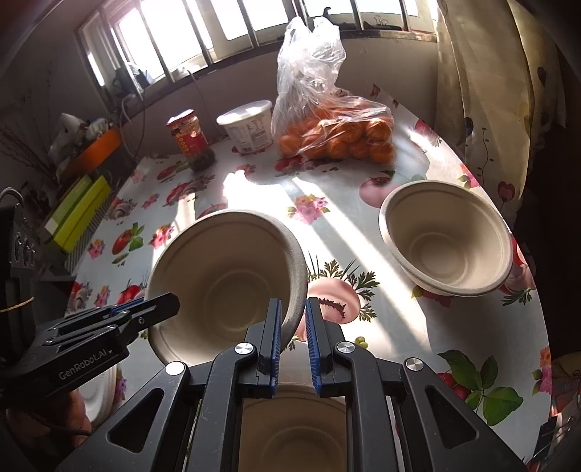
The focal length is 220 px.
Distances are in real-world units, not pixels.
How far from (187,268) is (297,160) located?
0.903 feet

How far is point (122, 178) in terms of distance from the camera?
0.636 meters

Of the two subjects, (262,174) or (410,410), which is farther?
(262,174)

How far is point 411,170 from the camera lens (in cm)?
28.2

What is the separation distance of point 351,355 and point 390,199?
0.157 metres

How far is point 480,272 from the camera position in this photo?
147 mm

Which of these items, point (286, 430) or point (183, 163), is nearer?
point (286, 430)

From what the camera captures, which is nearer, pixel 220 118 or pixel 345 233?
pixel 345 233

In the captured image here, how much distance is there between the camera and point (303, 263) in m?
0.134

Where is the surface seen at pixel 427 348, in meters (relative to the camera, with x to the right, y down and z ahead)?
(0.114, 0.084, 0.146)

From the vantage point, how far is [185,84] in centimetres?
48.1

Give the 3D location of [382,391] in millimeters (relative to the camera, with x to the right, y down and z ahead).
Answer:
(28, 44, 53)

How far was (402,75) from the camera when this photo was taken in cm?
41.7

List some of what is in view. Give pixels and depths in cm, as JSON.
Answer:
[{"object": "beige paper bowl", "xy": [225, 276], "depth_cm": 19.4}]

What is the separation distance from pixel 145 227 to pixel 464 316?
1.669ft

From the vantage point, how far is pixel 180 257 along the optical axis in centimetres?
17.8

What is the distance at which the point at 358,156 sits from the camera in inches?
12.54

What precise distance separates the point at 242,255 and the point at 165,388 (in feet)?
0.462
